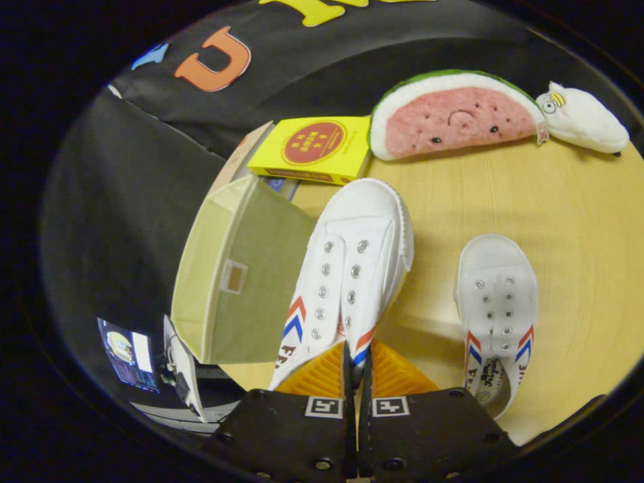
Taking depth into account, the pale green fabric storage box at [242, 282] and the watermelon-slice plush at [453, 114] are 37.8 cm apart.
The nearer to the camera, of the cardboard box at [241, 157] and the pale green fabric storage box at [242, 282], is the pale green fabric storage box.
The actual distance between the cardboard box at [241, 157] and the yellow carton at [312, 147] is close to 23.9 cm.
